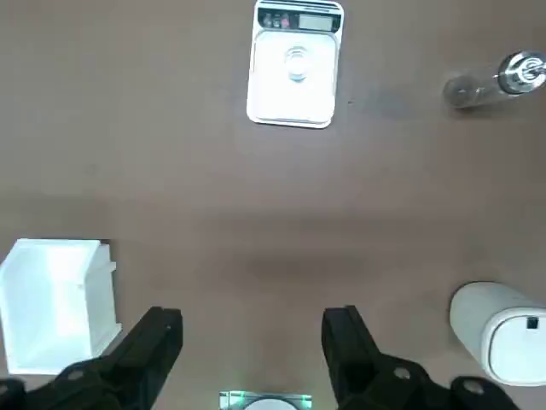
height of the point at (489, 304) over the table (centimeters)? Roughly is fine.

9

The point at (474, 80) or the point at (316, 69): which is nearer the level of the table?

point at (316, 69)

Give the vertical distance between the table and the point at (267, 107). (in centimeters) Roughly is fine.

3

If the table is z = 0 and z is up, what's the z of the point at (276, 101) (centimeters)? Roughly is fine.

3

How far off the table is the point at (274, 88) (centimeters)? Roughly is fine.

3

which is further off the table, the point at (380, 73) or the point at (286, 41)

point at (286, 41)

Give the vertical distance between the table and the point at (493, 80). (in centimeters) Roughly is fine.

14

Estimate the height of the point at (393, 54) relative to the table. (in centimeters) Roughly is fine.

0

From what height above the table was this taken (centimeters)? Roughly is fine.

62

